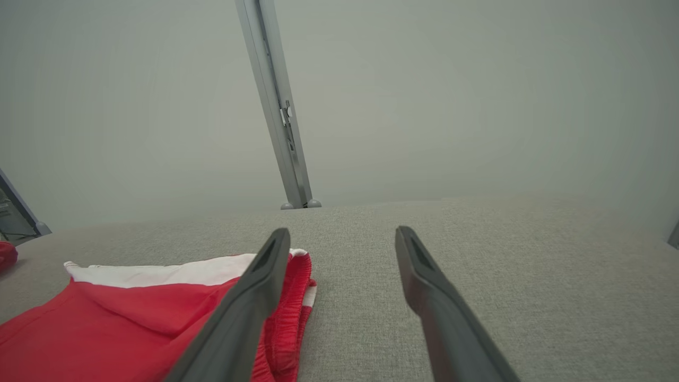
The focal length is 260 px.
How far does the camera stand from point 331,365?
186 mm

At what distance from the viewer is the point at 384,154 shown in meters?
0.64

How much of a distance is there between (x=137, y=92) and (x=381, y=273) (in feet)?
2.42

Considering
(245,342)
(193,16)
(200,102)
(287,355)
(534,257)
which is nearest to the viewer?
(245,342)

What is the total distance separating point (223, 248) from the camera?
336 millimetres

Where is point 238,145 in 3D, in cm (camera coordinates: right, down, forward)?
(-25.7, -17.1, 66.5)

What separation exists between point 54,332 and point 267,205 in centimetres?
53.3

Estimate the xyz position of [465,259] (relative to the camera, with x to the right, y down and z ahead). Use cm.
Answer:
(13.0, 4.9, 26.8)

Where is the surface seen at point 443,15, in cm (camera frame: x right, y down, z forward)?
(19.8, -37.5, 48.9)

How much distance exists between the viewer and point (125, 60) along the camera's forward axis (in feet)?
1.94

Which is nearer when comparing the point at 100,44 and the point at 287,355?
the point at 287,355

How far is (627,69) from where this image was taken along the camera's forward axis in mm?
477

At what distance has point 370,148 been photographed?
25.10 inches

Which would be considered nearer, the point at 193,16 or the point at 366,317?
the point at 366,317

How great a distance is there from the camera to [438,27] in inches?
19.65

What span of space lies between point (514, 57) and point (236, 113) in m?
0.61

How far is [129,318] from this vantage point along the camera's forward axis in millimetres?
231

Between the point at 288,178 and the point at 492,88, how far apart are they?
20.26 inches

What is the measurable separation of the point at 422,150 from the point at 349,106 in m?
0.20

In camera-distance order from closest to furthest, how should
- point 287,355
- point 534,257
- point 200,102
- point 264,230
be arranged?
point 287,355
point 534,257
point 264,230
point 200,102

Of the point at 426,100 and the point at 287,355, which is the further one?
the point at 426,100

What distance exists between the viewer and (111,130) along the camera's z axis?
2.225ft

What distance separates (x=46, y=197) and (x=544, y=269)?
4.266ft
